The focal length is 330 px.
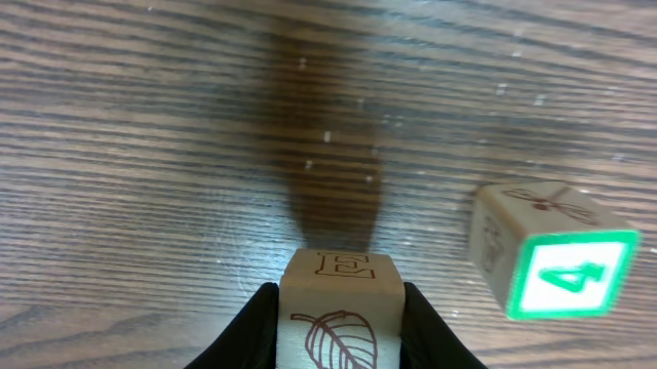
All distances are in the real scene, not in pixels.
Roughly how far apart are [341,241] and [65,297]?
0.111 meters

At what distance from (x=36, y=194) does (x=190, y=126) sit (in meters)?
0.060

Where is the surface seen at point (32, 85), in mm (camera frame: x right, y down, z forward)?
(-87, -29, 96)

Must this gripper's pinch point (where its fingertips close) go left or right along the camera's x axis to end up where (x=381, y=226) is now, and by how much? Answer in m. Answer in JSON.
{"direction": "right", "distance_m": 0.019}

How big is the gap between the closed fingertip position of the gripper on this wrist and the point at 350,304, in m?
0.017

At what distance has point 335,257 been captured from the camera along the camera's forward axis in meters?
0.098

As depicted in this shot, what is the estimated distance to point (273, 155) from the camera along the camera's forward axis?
10.6 centimetres

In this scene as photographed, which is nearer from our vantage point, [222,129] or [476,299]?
[222,129]

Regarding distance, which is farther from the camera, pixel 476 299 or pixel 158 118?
pixel 476 299

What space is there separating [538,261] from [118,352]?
16.4cm

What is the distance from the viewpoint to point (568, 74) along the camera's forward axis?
0.097 metres

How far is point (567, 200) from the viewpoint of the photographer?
0.324 feet

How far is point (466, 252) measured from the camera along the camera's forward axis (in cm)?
12.3

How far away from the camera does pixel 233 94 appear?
9.8cm

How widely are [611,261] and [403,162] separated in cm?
6.1

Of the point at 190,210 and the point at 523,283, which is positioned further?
the point at 190,210

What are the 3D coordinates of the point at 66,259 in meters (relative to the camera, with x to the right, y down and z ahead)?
(-0.098, 0.027, 0.122)

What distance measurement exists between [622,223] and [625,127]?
0.037 metres

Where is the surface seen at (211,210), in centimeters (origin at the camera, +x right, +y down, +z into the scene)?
(-4.1, 0.9, 11.4)

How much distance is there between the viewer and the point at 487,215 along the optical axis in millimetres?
105

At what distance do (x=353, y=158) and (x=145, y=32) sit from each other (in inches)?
2.73

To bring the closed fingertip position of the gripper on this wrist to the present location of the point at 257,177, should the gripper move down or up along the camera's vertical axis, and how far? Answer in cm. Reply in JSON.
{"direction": "up", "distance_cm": 3.6}

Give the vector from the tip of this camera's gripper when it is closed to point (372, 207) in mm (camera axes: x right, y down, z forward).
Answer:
(15, -26, 19)

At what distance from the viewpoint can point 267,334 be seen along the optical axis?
0.254 ft

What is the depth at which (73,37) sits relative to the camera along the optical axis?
0.091 m
